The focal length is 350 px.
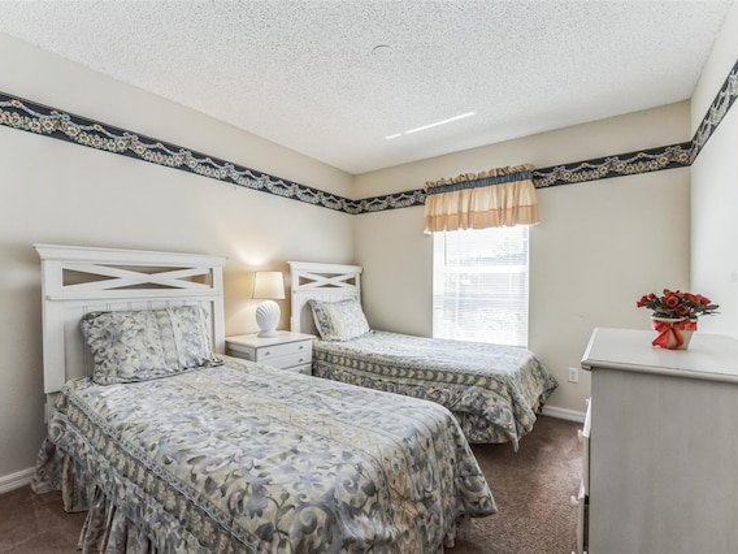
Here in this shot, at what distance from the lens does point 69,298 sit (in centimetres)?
201

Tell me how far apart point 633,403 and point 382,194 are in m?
3.51

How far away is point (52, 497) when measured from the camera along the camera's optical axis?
1.87 metres

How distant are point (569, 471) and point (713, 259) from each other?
4.96ft

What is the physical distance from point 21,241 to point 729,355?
3.34 m

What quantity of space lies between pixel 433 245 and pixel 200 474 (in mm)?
3177

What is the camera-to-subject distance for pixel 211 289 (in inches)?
107

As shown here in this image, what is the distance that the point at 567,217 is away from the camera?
10.3 feet

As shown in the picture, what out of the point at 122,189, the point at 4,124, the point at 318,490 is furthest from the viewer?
the point at 122,189

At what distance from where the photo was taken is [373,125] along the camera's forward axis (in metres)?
3.08

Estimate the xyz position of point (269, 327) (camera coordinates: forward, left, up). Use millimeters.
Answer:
(3053, 876, -439)

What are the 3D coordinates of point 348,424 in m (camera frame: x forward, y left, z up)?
(1.41, 0.08, -0.59)

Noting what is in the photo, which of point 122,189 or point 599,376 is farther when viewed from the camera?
point 122,189

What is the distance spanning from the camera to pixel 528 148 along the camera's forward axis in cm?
330

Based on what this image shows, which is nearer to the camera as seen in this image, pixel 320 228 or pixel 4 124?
pixel 4 124

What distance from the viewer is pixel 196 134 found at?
2.80 metres

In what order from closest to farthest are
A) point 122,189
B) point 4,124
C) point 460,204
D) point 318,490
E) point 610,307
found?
point 318,490 → point 4,124 → point 122,189 → point 610,307 → point 460,204

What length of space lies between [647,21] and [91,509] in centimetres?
357

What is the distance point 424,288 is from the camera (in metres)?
3.91

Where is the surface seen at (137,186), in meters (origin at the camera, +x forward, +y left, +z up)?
(2.46, 1.66, 0.64)

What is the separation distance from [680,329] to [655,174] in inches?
82.7

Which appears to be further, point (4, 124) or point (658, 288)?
point (658, 288)

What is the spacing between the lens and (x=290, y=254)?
3.58 m
